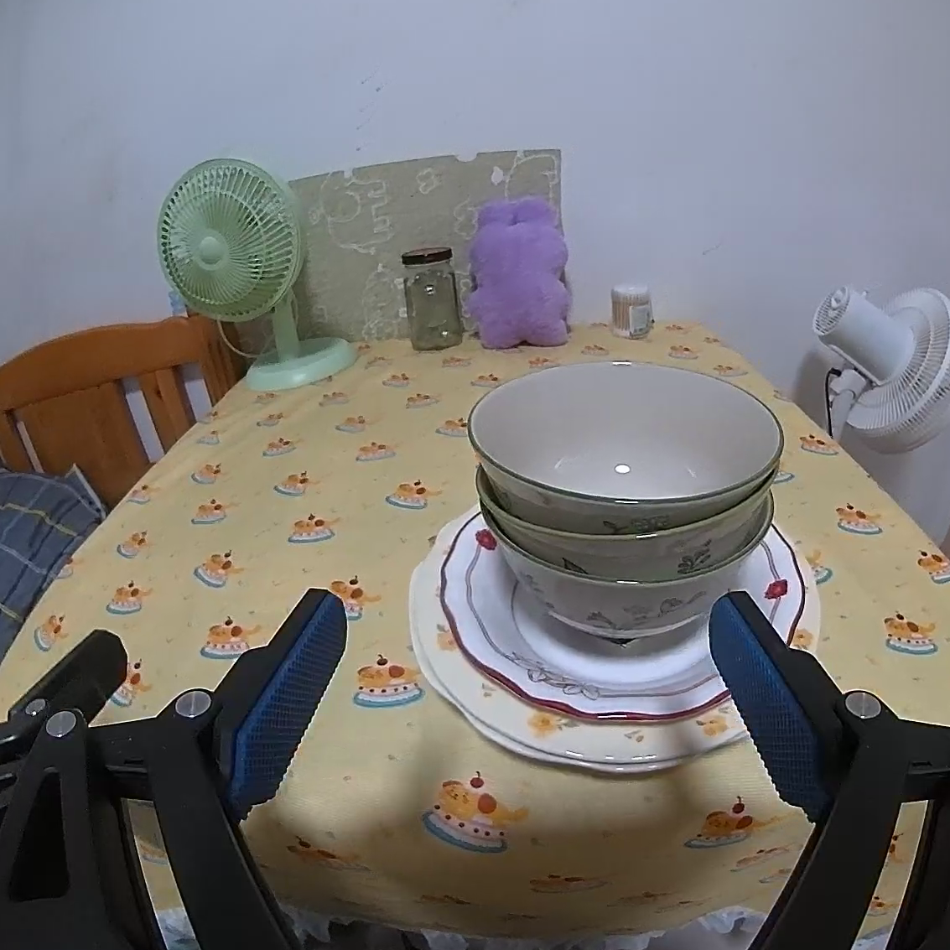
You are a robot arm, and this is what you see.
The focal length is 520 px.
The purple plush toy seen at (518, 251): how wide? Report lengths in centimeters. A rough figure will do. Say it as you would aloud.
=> twelve centimetres
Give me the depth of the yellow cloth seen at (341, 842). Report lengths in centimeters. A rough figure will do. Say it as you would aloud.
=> sixteen centimetres
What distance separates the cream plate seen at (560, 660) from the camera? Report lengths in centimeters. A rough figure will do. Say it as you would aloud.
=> twenty-two centimetres
